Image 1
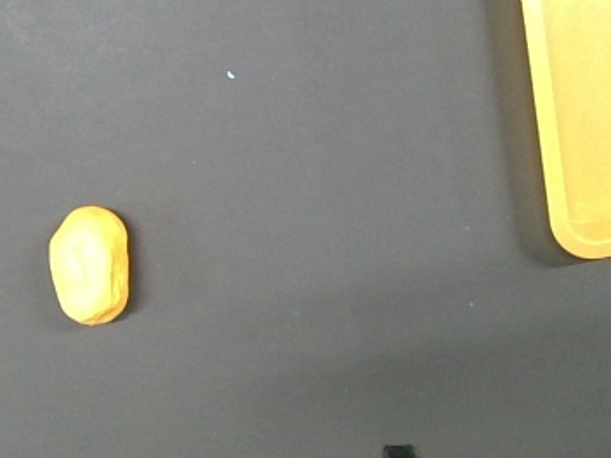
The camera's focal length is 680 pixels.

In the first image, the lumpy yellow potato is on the left.
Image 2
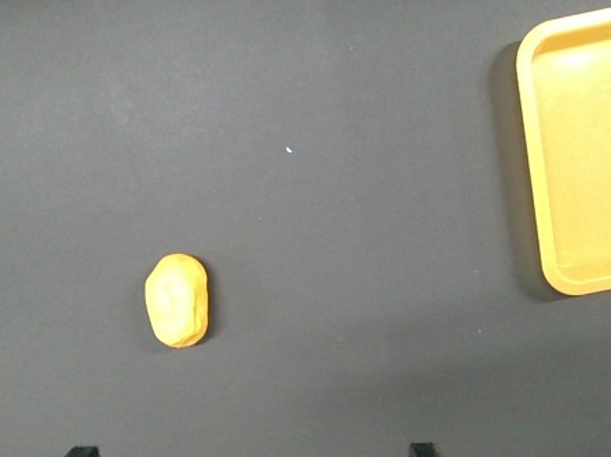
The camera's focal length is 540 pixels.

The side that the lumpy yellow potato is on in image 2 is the left.
